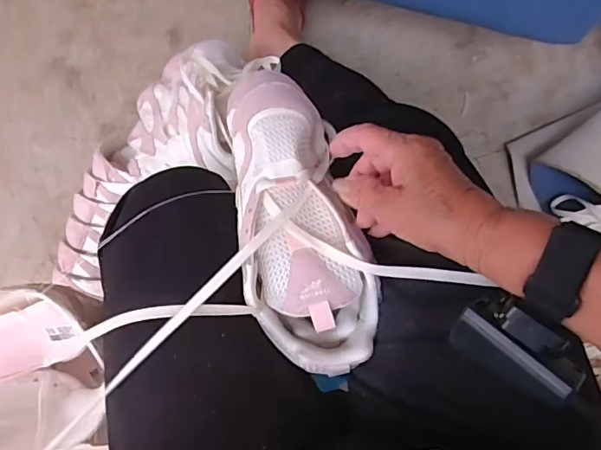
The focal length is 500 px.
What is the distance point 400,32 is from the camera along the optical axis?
2.592 ft

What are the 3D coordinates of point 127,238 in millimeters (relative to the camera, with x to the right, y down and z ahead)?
(-135, 11, 391)

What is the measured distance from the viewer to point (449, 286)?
1.110ft

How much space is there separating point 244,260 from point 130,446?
0.146m

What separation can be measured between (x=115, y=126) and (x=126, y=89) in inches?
2.46

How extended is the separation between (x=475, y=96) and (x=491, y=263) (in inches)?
22.28

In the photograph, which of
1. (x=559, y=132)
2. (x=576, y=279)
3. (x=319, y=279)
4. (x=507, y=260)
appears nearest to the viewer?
(x=576, y=279)

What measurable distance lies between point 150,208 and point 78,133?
497 millimetres

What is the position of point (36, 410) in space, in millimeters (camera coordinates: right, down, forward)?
(-244, 172, 461)

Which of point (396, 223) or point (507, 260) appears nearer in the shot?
point (507, 260)

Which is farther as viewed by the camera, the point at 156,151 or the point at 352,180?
the point at 156,151

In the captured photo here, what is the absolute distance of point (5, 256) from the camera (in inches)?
30.91

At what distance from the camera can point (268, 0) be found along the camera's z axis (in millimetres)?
704

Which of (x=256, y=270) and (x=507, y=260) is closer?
(x=507, y=260)

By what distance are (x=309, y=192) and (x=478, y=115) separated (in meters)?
0.509

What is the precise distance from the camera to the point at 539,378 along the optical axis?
0.889 feet

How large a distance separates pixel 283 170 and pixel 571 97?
630 mm

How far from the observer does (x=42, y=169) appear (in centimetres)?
80.1

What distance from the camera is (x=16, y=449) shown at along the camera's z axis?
1.433ft

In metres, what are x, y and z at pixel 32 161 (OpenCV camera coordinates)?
(-0.432, -0.103, 0.804)

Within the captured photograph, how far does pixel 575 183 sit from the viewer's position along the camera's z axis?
2.350 ft

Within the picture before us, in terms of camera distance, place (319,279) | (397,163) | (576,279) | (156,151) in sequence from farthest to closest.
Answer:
1. (156,151)
2. (319,279)
3. (397,163)
4. (576,279)

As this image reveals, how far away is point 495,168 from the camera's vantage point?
77.6cm
